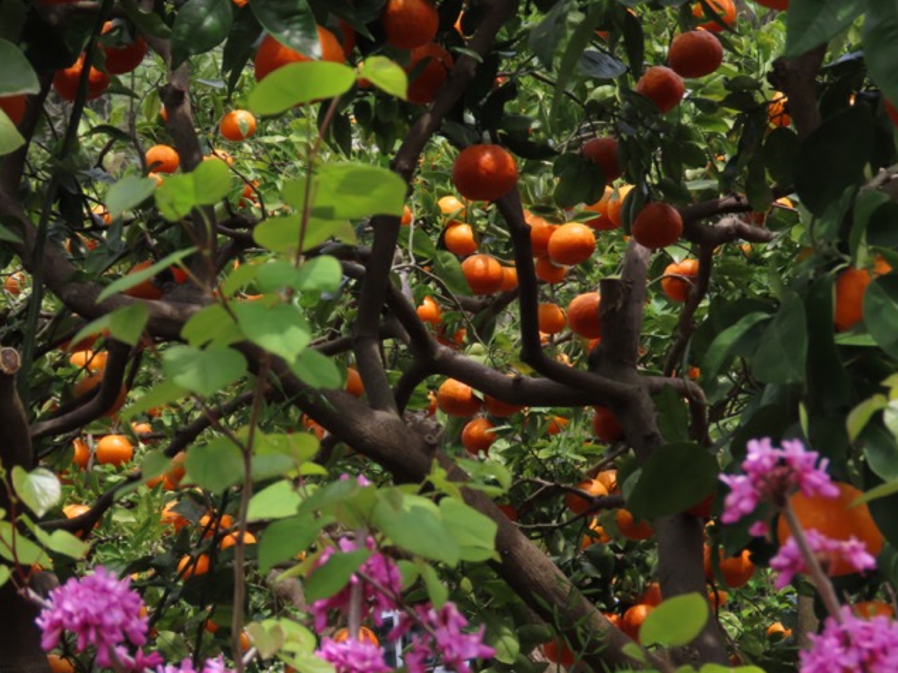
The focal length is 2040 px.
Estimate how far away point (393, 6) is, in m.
1.821
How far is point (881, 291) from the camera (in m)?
1.340
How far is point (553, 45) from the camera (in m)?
1.715
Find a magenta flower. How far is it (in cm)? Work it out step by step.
Pixel: (98, 619)
Endpoints: (50, 595), (159, 658)
Apparent span = √((159 - 50)² + (658 - 595)²) = 126 px
Real span ≈ 6.9 cm
Depth = focal length · real span / apparent span = 2040 · 6.9 / 126 = 111.7 cm
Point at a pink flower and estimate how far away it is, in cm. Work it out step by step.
Pixel: (774, 478)
Endpoints: (726, 496), (826, 460)
Apparent span = √((826 - 726)² + (496 - 460)²) = 106 px
Real span ≈ 5.1 cm
Depth = focal length · real span / apparent span = 2040 · 5.1 / 106 = 98.2 cm
